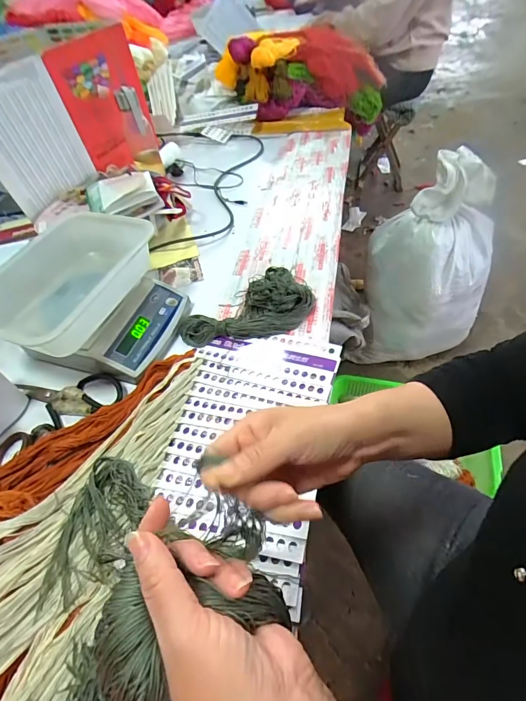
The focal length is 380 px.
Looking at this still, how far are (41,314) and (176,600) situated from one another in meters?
0.585

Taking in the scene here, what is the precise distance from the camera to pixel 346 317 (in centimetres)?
116.4

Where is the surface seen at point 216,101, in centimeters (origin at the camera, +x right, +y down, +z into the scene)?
(-15.1, -81.4, 123.7)

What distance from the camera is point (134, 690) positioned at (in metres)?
0.175

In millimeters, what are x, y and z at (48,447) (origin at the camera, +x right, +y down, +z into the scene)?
(-295, 133, 520)

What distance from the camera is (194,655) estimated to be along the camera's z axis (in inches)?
7.08

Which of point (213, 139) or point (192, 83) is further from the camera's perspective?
point (192, 83)

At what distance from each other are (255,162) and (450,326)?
2.455 ft

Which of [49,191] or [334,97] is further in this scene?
[334,97]

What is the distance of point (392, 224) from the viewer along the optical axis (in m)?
1.158

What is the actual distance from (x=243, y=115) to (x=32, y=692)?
1339 millimetres

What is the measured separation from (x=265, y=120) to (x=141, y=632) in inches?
52.02

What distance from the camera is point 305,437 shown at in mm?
258

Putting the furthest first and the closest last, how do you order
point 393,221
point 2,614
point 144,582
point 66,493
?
point 393,221
point 66,493
point 2,614
point 144,582

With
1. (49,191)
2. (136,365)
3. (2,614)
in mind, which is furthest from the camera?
(49,191)

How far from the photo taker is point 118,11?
125.8 cm

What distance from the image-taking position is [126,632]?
0.622ft

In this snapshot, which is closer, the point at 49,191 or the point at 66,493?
the point at 66,493

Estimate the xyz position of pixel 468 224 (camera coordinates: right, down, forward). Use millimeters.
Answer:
(568, -349, 1046)

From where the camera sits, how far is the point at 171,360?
0.598m

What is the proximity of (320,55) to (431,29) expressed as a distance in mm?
804

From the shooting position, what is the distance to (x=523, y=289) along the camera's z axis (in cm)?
163.0

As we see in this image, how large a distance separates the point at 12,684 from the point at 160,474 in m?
0.233
